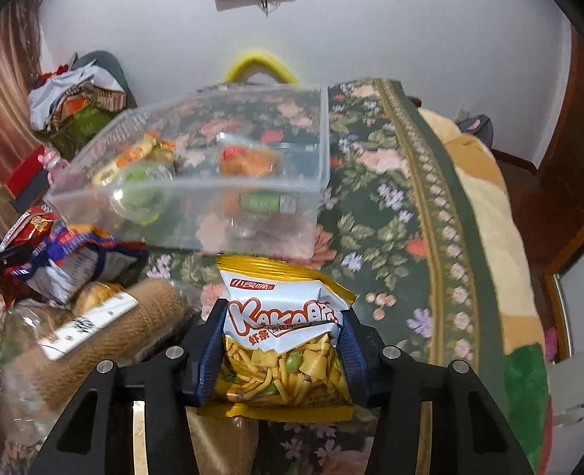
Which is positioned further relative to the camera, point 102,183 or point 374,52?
point 374,52

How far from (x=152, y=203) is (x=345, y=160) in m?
0.189

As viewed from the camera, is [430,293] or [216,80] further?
[216,80]

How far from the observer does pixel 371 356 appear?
74 millimetres

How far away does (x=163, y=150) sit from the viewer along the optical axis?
8.57 inches

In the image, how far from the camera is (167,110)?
0.755ft

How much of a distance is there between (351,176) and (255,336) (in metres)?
0.179

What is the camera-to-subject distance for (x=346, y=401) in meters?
0.085

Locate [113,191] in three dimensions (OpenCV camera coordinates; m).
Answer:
(-0.117, -0.032, 0.127)

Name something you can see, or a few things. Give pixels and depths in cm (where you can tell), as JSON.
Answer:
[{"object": "yellow KaKa snack bag", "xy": [284, 352], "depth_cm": 8.8}, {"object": "clear plastic bin", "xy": [217, 218]}, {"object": "bread pack", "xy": [90, 333], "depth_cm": 7.5}]

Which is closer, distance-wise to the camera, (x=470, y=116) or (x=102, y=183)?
(x=102, y=183)

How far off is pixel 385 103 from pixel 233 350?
44.8cm

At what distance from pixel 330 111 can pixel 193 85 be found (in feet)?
4.136

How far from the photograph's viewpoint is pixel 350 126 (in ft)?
1.020

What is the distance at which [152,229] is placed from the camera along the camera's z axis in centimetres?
16.2

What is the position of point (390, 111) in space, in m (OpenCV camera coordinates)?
(0.167, -0.212, 0.346)

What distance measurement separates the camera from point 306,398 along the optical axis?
7.9 centimetres

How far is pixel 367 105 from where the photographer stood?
37.9cm
